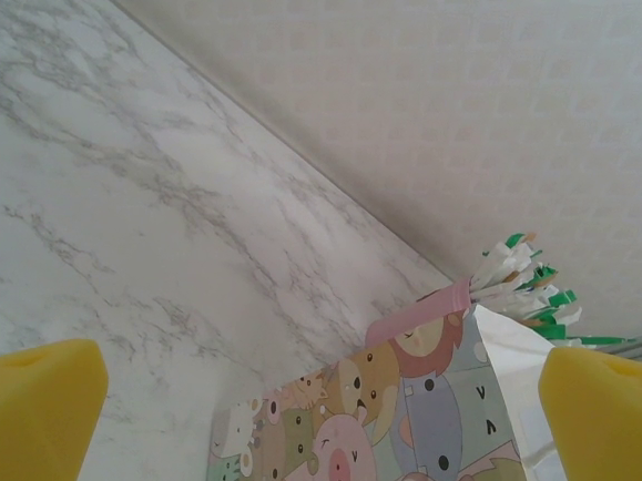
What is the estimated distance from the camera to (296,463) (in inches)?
10.98

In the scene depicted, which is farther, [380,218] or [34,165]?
[380,218]

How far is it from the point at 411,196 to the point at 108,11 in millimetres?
503

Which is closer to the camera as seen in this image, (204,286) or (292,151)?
(204,286)

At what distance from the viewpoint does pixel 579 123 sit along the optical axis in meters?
0.576

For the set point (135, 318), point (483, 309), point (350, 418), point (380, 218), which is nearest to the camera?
point (483, 309)

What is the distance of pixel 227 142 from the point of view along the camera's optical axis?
1.850ft

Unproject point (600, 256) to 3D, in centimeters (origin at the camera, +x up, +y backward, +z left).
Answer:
(-2.7, -73.7, -47.8)

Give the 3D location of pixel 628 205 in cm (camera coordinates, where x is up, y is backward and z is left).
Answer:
(5.3, -65.5, -46.9)

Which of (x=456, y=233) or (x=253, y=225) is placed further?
(x=456, y=233)

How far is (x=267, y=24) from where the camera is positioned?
1.822 feet

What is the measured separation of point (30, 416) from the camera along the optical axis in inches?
2.87

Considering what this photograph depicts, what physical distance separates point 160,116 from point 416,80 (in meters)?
0.332

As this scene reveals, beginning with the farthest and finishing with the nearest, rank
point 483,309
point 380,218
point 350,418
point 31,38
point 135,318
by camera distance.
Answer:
point 380,218, point 31,38, point 135,318, point 350,418, point 483,309

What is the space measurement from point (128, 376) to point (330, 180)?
43.3cm

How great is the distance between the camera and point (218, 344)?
41.8cm

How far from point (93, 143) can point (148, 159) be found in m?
0.055

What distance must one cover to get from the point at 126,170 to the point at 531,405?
1.339 feet

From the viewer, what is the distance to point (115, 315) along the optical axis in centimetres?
36.4

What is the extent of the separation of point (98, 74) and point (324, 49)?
0.278m

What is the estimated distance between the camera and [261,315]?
0.467 metres

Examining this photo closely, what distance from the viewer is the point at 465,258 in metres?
0.795

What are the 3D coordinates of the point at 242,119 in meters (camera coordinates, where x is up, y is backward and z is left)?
(0.172, -0.608, 0.111)
